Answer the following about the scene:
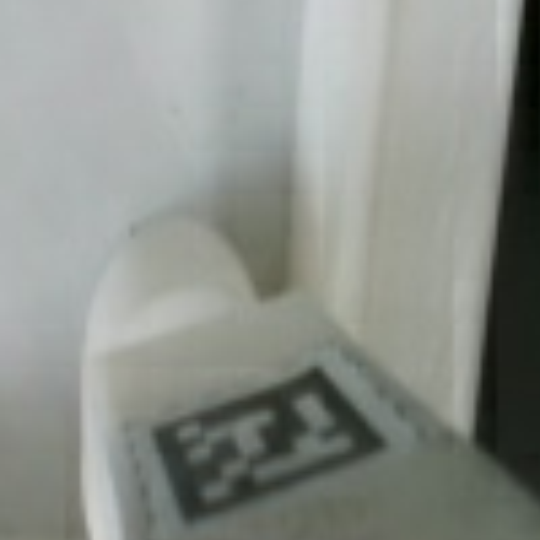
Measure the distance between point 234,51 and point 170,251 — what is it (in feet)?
0.077

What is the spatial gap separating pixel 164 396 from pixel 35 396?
0.054 metres

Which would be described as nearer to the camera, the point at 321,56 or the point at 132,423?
the point at 132,423

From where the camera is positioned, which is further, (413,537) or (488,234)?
(488,234)

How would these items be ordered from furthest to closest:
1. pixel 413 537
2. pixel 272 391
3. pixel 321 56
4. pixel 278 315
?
pixel 321 56, pixel 278 315, pixel 272 391, pixel 413 537

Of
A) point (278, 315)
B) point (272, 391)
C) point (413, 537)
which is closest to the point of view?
point (413, 537)

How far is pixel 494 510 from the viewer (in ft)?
0.227

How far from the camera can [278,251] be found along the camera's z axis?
155mm

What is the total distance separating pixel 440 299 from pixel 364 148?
0.062 ft

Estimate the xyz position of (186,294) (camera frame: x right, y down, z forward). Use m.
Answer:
(-0.013, 0.002, 0.128)

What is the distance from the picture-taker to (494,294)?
0.167 meters

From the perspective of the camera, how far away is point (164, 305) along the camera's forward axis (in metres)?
0.127

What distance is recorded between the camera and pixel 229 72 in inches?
5.83

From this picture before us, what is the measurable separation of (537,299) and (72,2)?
0.094 metres

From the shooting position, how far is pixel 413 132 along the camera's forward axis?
5.07 inches

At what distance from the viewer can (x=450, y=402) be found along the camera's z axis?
0.448 ft

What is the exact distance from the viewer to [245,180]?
0.152 m

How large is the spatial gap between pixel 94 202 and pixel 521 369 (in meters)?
0.086

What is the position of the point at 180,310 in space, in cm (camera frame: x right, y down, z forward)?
(-1.3, 0.3, 12.7)

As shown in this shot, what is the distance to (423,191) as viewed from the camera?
0.428 ft

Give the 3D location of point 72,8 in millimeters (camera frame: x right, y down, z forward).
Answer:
(-32, -24, 141)

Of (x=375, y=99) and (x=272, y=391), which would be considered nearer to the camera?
(x=272, y=391)
